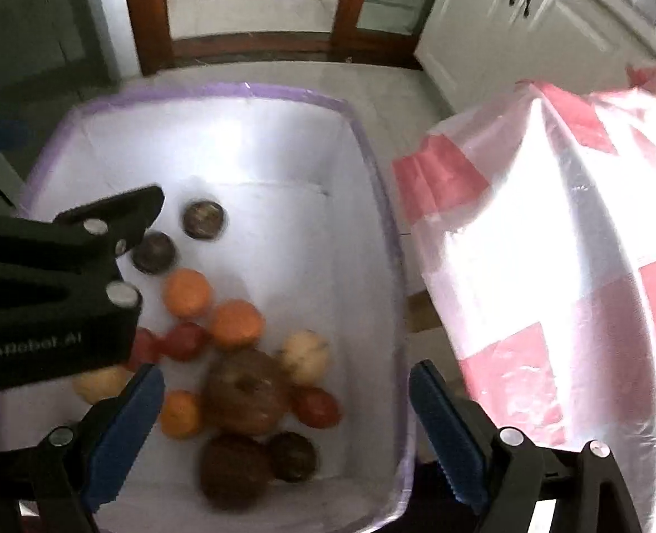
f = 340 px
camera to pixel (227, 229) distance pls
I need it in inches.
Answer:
12.1
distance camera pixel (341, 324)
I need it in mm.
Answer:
285
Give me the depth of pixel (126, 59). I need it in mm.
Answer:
910
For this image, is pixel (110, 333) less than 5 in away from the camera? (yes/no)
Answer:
yes
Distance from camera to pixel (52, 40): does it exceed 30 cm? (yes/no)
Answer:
yes
